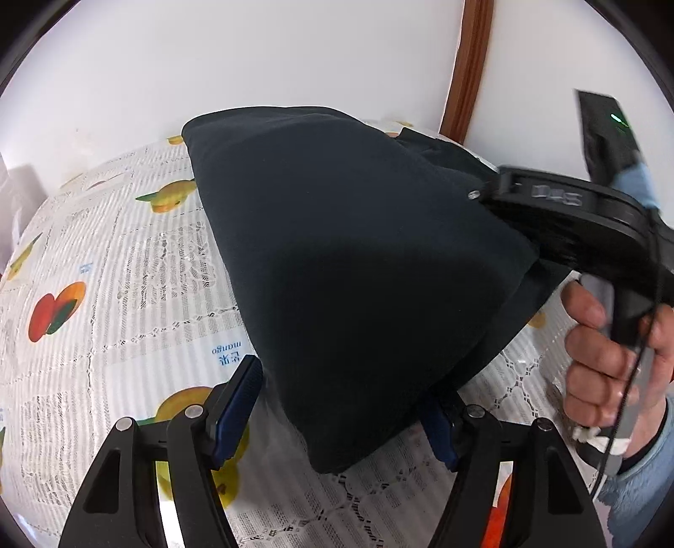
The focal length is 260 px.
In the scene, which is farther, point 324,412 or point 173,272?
point 173,272

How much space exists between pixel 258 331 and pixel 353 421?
53mm

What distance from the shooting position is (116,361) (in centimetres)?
10.6

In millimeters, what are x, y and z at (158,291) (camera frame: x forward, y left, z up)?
(141, 115, 0)

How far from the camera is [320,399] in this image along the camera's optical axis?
8.8 centimetres

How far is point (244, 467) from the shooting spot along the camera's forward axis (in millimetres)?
87

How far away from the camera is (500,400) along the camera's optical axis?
11.6 cm

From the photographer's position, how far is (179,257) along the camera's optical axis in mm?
163

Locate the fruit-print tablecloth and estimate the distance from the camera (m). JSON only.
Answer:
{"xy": [126, 295], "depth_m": 0.135}

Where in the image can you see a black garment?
(358, 252)

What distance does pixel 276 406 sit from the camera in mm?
107

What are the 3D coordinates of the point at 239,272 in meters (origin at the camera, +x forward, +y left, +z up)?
(0.114, 0.044, 0.008)

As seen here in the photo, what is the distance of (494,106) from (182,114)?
718mm

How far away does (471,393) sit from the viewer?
0.392 feet

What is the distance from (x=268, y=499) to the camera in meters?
0.078

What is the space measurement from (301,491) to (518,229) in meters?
0.147

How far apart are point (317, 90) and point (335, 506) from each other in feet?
1.975

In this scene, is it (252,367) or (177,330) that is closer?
(252,367)

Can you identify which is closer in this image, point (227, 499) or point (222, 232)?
point (227, 499)
